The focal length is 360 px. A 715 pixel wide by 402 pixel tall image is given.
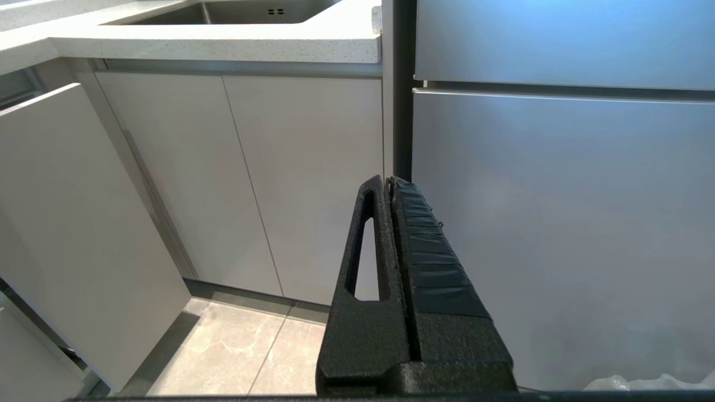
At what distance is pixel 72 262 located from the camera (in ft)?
2.271

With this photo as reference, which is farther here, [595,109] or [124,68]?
[124,68]

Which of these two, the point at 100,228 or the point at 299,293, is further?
the point at 299,293

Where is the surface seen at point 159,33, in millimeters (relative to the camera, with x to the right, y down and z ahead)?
(-367, -311, 656)

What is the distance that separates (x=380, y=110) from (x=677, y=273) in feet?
1.698

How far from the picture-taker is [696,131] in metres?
0.410

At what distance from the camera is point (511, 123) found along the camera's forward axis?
47.3cm

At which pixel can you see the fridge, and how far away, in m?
(559,195), 0.512 m

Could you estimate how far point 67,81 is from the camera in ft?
2.387

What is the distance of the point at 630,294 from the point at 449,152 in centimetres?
38.7

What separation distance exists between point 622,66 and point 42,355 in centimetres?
114.3

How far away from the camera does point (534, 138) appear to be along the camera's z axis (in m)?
0.474

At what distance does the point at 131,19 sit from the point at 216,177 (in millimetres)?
417

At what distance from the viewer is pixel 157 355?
0.996 meters

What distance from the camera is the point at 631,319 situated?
0.610 metres

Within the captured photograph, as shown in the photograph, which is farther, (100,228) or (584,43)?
(100,228)

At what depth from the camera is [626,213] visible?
495mm

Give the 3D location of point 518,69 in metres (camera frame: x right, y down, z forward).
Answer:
(0.196, -0.162, 0.435)
